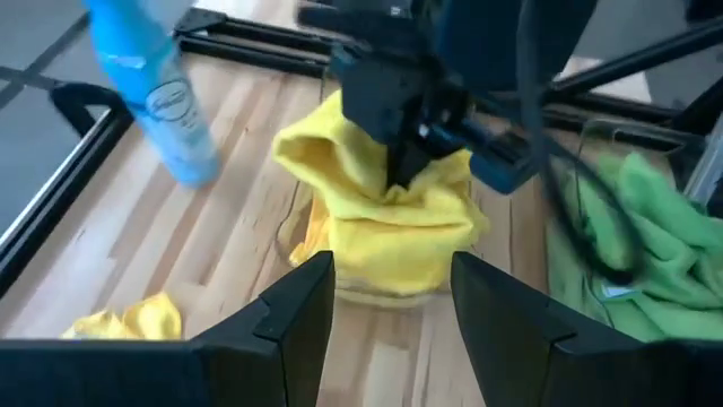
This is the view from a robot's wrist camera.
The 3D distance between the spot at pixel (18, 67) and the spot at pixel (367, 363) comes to 232 cm.
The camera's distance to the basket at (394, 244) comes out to 29 cm.
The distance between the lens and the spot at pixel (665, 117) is 52 cm.
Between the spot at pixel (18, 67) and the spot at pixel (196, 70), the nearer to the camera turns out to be the spot at pixel (196, 70).
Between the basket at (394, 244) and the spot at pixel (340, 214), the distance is 5 cm.
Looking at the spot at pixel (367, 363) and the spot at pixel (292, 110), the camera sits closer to the spot at pixel (367, 363).
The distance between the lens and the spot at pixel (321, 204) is 35 cm.
